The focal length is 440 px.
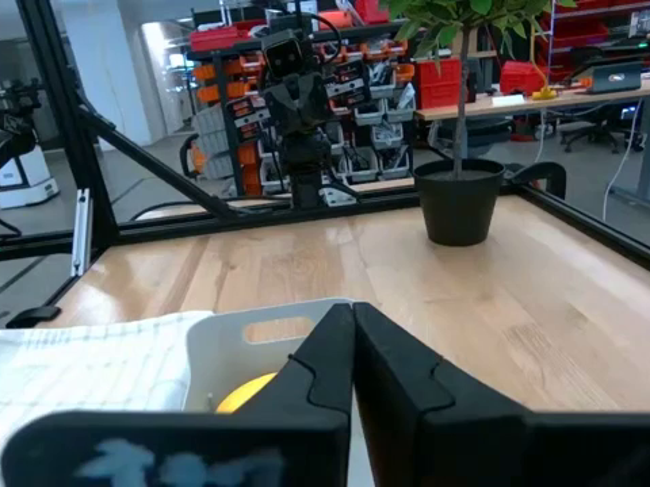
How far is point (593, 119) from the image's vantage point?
437.9 cm

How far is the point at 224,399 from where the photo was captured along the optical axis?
13.34 inches

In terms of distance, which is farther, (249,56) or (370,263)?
(249,56)

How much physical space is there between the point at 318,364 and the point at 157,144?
579.5 cm

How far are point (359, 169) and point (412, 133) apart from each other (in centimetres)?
36.4

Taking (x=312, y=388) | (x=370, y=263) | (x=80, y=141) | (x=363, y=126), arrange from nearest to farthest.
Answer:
(x=312, y=388) < (x=370, y=263) < (x=80, y=141) < (x=363, y=126)

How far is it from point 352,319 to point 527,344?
1.199 feet

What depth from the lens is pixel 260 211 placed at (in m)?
0.787

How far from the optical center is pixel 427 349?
0.077 metres

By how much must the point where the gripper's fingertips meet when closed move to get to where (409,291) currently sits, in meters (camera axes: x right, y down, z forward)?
(0.092, 0.037, 0.405)

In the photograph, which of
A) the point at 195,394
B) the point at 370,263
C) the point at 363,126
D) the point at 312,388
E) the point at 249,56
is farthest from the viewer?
the point at 249,56

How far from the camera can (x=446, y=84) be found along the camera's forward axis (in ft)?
8.157

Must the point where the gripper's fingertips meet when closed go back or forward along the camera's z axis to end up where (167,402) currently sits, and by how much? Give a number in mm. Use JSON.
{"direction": "forward", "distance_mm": 230}

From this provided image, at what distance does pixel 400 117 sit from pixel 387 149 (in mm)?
240

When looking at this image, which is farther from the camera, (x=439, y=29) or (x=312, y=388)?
(x=439, y=29)

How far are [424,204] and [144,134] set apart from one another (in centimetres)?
539.0

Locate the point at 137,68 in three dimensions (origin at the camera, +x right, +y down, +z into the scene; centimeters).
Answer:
(-223.5, -208.6, 510.0)

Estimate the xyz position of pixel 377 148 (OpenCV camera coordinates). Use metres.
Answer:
(0.291, -0.539, 2.489)

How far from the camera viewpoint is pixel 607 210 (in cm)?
297.6

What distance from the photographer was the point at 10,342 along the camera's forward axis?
1.480 ft

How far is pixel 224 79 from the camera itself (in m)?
2.715

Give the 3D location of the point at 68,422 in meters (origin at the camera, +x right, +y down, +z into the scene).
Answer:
(-0.020, 0.014, 0.033)

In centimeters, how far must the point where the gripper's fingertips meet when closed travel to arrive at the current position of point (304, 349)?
3.5

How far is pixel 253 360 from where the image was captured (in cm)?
37.1

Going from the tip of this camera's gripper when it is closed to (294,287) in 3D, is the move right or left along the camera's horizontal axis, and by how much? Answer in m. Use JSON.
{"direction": "left", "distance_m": 0.045}

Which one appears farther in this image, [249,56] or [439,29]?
[249,56]

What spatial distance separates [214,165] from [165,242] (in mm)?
2380
